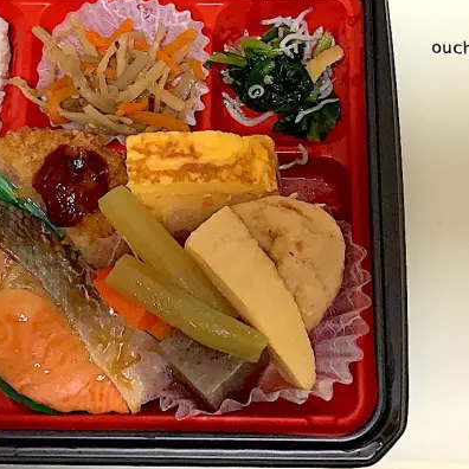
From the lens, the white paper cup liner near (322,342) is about 35 cm away.
